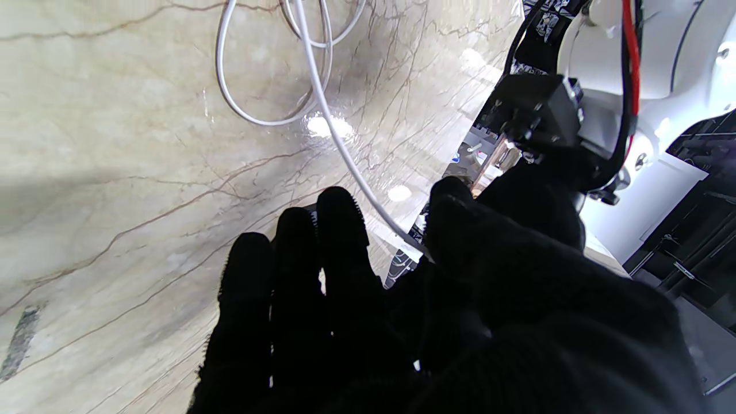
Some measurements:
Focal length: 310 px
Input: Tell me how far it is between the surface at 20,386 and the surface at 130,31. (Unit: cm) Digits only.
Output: 20.2
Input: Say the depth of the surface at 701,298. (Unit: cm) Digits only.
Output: 302.1
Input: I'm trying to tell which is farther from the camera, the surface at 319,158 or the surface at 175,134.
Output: surface at 319,158
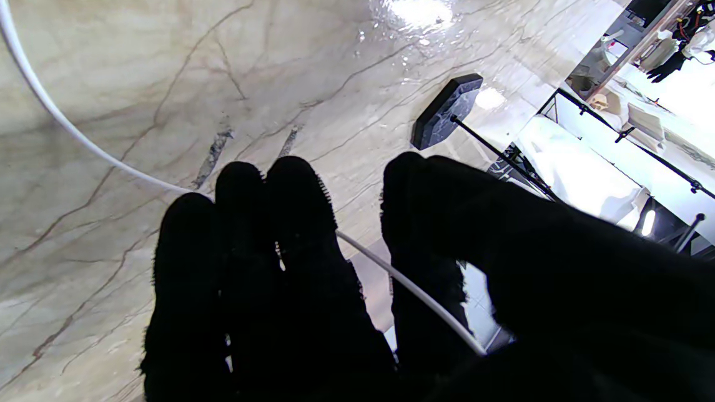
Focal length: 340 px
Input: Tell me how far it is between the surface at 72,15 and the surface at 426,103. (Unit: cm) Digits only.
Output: 28.2
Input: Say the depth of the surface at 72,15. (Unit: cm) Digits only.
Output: 10.0
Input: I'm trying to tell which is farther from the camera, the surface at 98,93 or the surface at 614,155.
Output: surface at 614,155
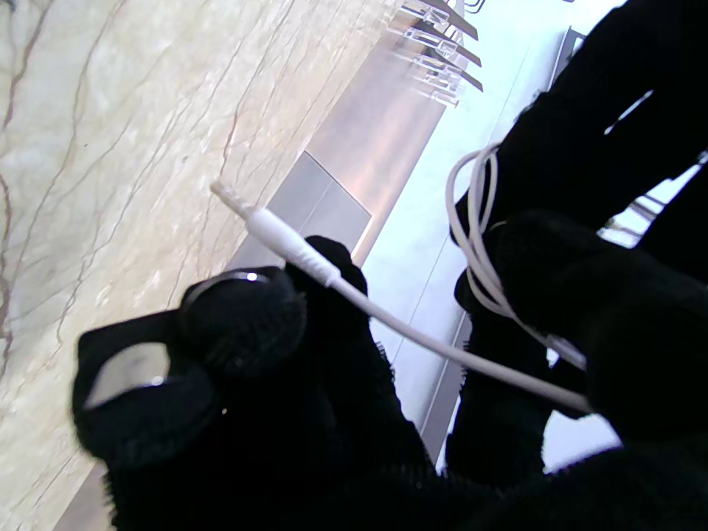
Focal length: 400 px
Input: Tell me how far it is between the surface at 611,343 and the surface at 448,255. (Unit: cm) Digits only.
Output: 48.4
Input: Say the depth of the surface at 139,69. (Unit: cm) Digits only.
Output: 19.7
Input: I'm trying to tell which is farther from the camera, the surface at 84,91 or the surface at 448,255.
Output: surface at 448,255
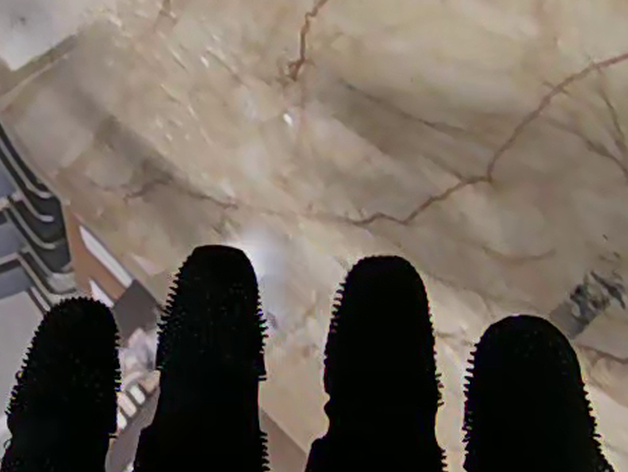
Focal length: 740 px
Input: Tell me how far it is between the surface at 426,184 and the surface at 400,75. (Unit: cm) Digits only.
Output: 3.6
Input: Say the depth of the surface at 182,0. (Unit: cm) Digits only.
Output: 27.1
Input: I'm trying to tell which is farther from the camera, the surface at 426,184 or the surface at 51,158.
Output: surface at 51,158
